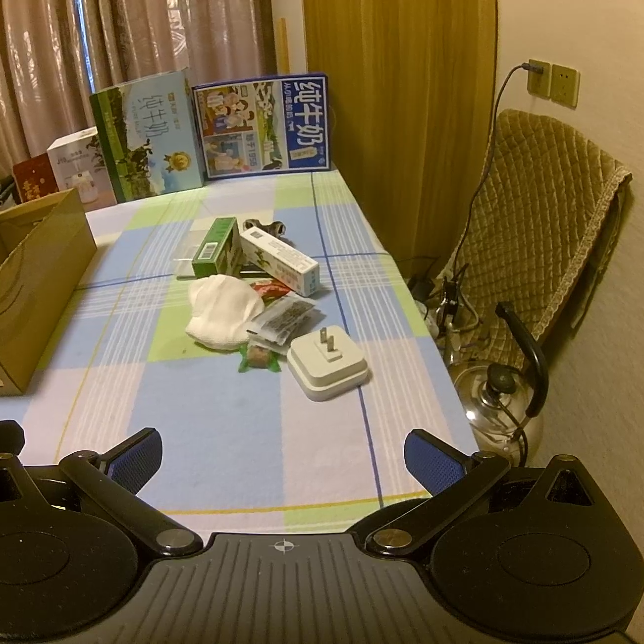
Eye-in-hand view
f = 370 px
Would the NumPy slice img[:, :img.shape[1] // 2] include the white cloth near (225, 302)? yes
Measuring sideways from the white cloth near (225, 302), which edge of the frame, left or right, could a ruler reach in the shortest distance? left
